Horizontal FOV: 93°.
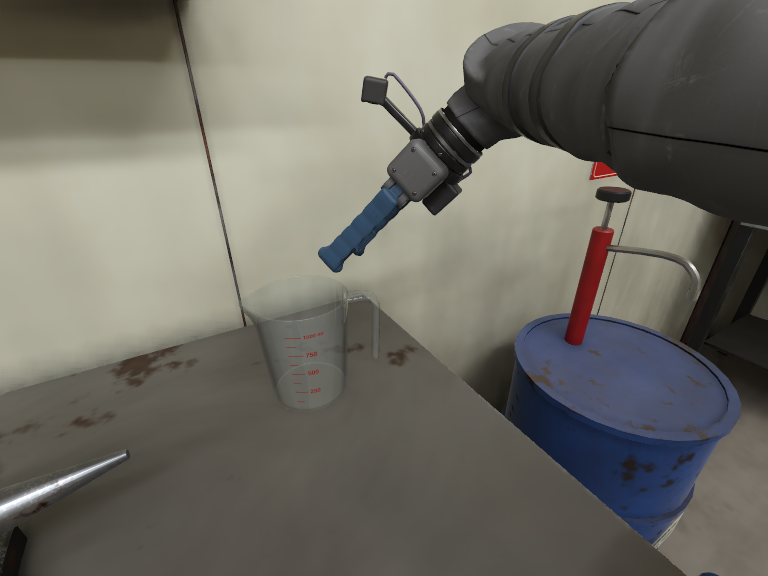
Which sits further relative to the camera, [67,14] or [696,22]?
[67,14]

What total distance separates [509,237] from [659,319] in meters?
1.28

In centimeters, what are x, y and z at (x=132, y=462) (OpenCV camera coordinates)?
(-28.2, 19.6, 40.9)

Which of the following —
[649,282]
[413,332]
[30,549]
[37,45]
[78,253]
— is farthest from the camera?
[649,282]

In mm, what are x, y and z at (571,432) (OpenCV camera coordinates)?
(361, 278, 701)

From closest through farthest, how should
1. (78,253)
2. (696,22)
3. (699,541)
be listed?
(696,22) < (78,253) < (699,541)

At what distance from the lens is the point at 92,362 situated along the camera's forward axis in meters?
0.56

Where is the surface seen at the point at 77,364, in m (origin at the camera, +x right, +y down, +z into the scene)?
(-0.466, 0.116, 0.555)

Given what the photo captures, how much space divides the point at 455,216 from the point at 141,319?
0.64 m

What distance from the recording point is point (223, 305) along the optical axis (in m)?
0.63

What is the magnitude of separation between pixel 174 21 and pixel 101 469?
51.0cm

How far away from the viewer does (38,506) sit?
26.2 cm

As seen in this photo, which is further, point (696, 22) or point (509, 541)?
point (509, 541)

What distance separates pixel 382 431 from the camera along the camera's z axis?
17.47 inches

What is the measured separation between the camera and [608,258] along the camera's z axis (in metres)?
1.25

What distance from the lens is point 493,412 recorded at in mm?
469

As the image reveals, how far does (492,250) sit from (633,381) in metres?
0.41

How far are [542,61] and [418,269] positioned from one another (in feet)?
2.08

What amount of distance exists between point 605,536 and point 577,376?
1.565ft

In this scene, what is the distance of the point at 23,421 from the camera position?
46.4 cm

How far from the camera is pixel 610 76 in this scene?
0.478 ft

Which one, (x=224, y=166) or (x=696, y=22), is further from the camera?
(x=224, y=166)

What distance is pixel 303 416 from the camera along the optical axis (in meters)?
0.47
